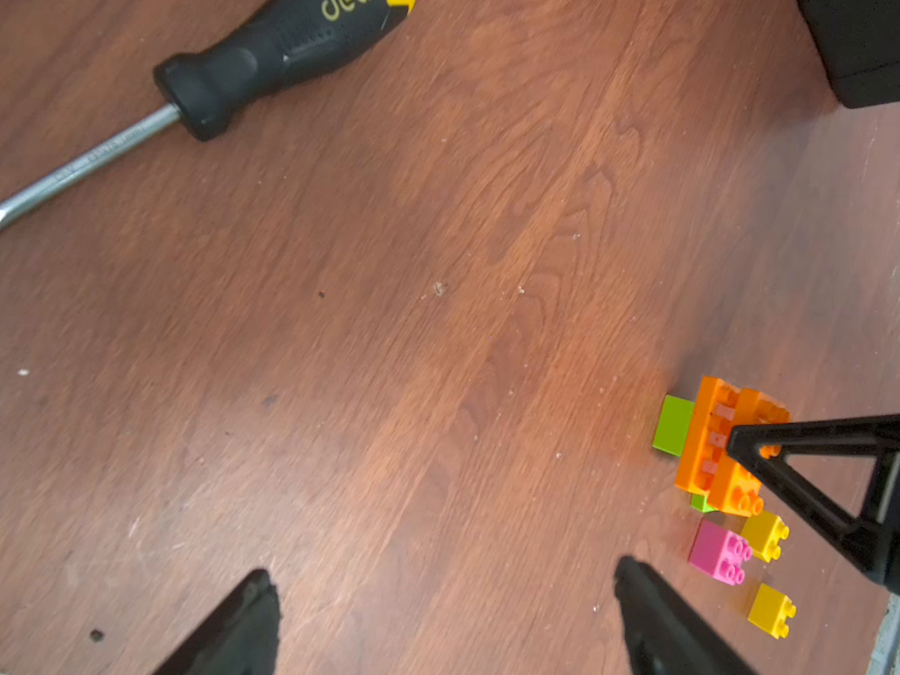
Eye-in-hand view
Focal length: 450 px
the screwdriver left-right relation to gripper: Left
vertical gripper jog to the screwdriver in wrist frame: Up by 11 centimeters
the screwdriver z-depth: 14 centimeters
